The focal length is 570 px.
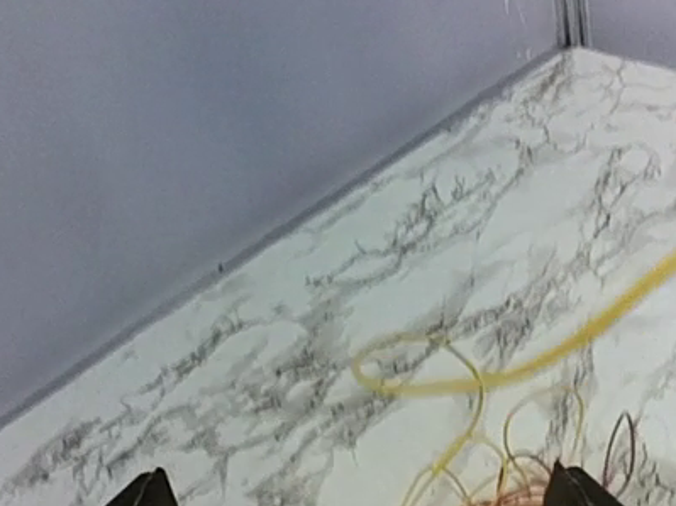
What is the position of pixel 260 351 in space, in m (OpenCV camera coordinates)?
(-0.059, 0.074, 0.426)

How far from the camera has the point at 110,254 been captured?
1.555 feet

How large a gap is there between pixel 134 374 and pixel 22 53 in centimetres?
26.8

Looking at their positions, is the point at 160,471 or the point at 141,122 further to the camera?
the point at 141,122

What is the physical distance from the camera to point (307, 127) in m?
0.534

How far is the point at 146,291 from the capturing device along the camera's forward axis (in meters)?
0.509

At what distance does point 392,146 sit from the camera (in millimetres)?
593

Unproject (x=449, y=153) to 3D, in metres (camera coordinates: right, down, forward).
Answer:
(0.110, -0.098, 0.550)

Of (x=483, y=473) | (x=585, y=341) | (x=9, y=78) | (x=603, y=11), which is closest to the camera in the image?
(x=483, y=473)

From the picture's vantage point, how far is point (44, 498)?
369 mm

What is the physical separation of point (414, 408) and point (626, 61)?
0.494 m

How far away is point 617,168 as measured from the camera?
1.496 ft

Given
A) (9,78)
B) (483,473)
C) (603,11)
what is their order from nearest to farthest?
(483,473)
(9,78)
(603,11)

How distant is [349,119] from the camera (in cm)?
55.8

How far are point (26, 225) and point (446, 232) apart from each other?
0.346 m

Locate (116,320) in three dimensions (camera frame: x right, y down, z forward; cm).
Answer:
(-20.4, 6.4, 50.1)

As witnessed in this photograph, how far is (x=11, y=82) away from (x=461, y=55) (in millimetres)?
463

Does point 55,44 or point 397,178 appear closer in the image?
point 55,44

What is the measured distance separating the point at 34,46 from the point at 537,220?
1.363 feet

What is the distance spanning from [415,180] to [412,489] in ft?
1.004

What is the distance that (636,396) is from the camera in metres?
0.301

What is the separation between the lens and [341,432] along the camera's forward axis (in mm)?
353

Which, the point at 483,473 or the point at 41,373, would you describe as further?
the point at 41,373
